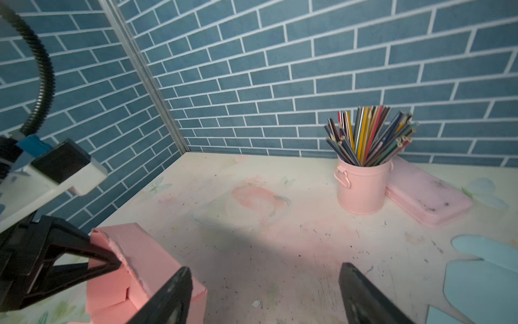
- left or right the pink case at column 432, row 201: right
- gripper move toward the pink box at column 119, row 292: left: 185 mm, down: 150 mm, forward: 84 mm
- TCP to the pink case at column 432, row 201 along tool axis: 208 mm
